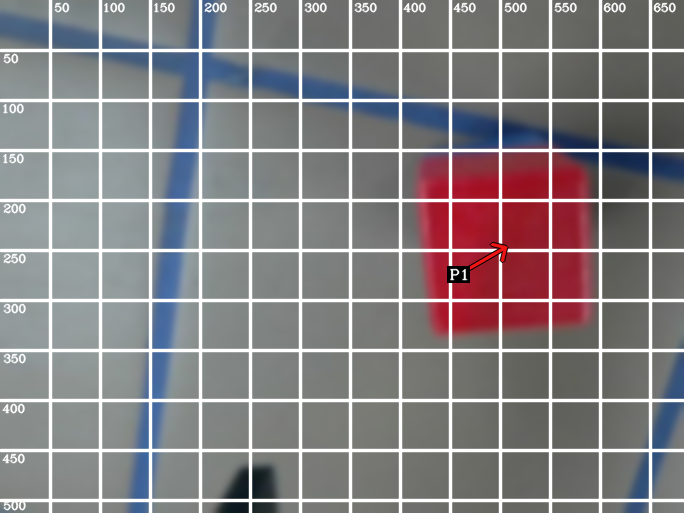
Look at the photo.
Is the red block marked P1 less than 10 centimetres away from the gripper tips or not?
yes
